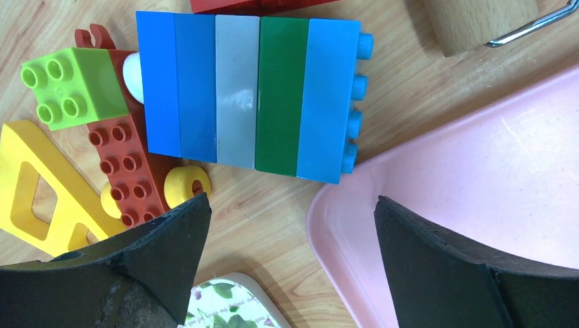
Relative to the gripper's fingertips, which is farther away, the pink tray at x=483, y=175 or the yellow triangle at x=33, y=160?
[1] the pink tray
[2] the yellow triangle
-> [2]
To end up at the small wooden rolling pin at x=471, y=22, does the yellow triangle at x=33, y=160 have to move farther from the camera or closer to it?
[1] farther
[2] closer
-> [2]
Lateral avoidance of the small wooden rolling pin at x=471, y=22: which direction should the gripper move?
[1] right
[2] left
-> [2]
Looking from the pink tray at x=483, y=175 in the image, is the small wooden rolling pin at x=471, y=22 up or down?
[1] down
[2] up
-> [2]
